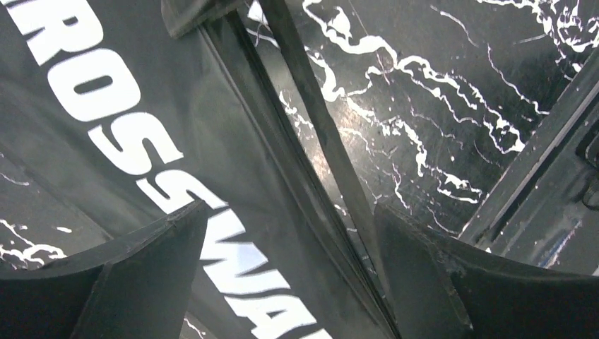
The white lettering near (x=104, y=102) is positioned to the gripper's left.
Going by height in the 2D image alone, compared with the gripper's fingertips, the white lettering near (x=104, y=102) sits higher.
